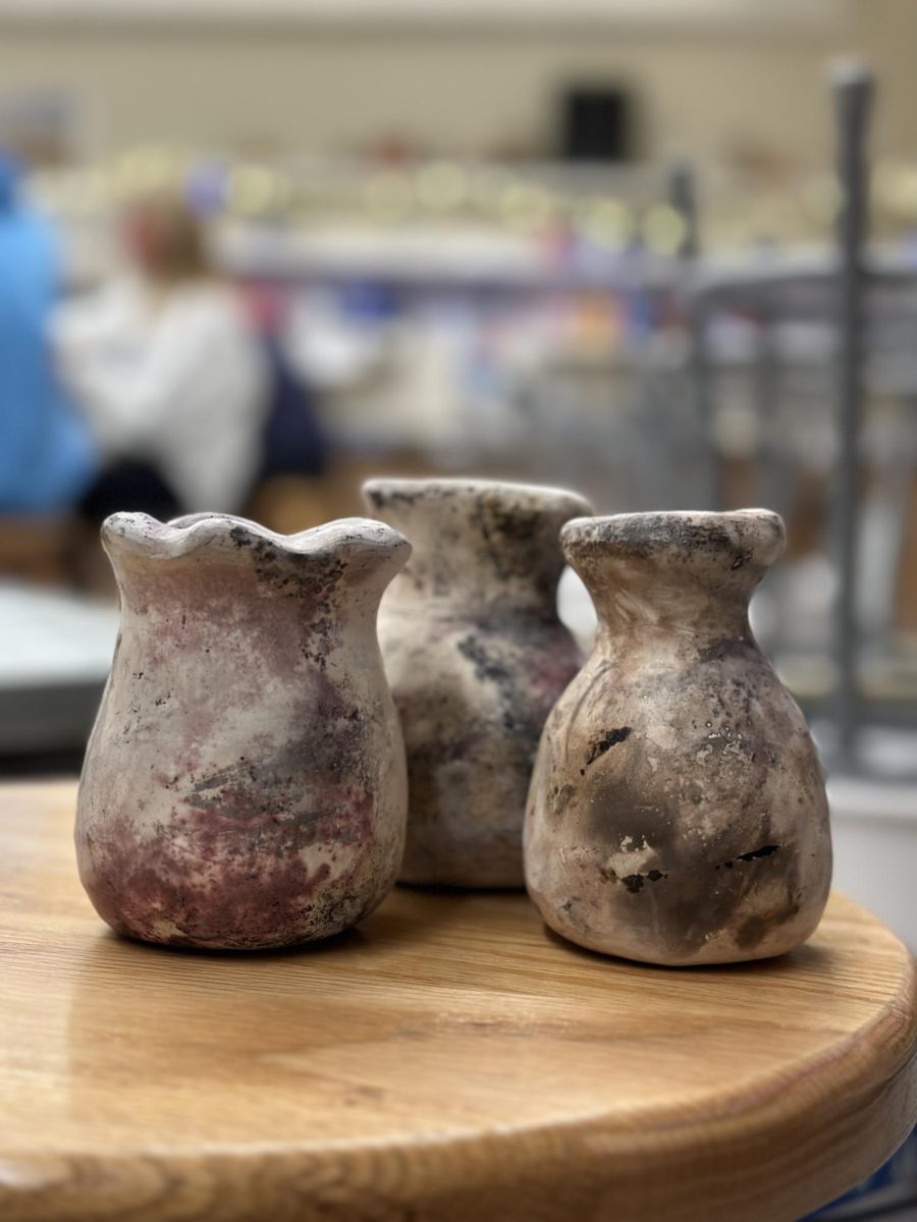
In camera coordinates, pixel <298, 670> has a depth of 1.4 m.
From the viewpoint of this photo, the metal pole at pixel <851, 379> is 2.2 m away.
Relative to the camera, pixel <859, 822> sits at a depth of 2.1 m.
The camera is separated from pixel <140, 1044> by 1.3 m.
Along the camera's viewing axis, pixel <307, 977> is 1.4 m out.
